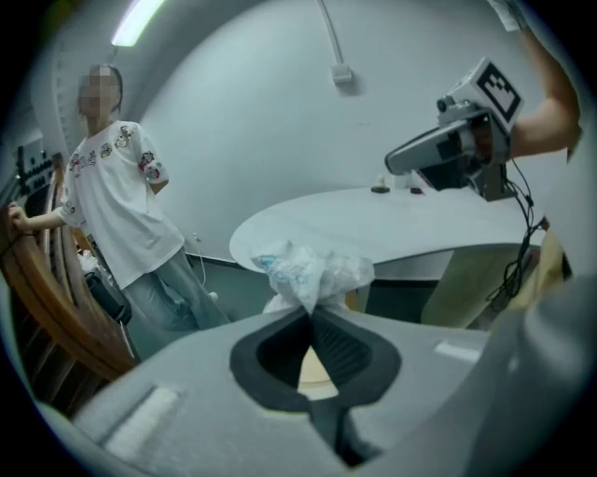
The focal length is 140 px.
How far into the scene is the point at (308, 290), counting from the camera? Somewhere near 9.8 centimetres.
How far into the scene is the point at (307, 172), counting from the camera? Somewhere near 71.8 centimetres.
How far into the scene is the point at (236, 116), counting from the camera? Somewhere near 64.2 centimetres.
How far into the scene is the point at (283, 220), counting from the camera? Somewhere near 46.6 centimetres.
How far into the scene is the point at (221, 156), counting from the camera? Somewhere near 81.1 centimetres.
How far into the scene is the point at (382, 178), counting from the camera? Somewhere near 52.4 centimetres.
